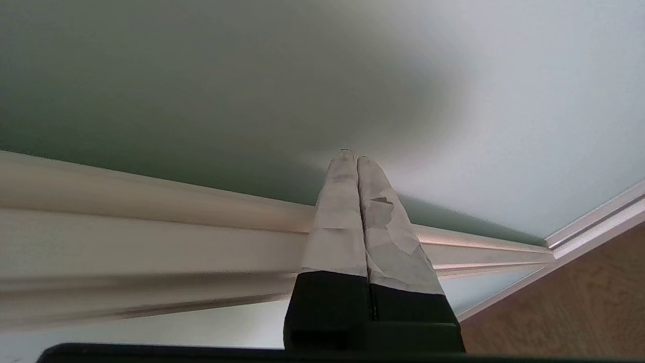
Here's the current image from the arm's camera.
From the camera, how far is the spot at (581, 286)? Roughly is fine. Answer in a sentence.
Along the camera's viewing axis, the spot at (581, 286) is 69 cm out.
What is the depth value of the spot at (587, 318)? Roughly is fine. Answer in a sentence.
Along the camera's viewing axis, the spot at (587, 318) is 67 cm out.
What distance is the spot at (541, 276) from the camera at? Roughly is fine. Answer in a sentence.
From where the picture was taken, the spot at (541, 276) is about 73 cm away.
